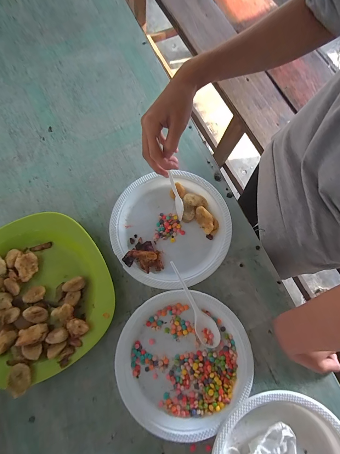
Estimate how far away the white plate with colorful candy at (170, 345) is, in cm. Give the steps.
Opposite edges: (182, 290), (182, 442)
Physical size across the line of sight ≈ 23.9 cm
Size in the image = 442 - 290 = 152 px
Focal length ≈ 220 px
Distance = focal length * physical size / size in the image = 220 * 23.9 / 152 = 34.6 cm
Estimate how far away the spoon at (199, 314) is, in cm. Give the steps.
Opposite edges: (171, 261), (215, 348)
Physical size across the line of sight ≈ 16.0 cm
Size in the image = sqrt((215 - 171)^2 + (348 - 261)^2) = 97 px
Distance = focal length * physical size / size in the image = 220 * 16.0 / 97 = 36.3 cm
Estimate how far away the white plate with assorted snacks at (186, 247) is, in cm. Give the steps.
Opposite edges: (109, 230), (232, 230)
Physical size across the line of sight ≈ 21.7 cm
Size in the image = 232 - 109 = 123 px
Distance = focal length * physical size / size in the image = 220 * 21.7 / 123 = 38.8 cm
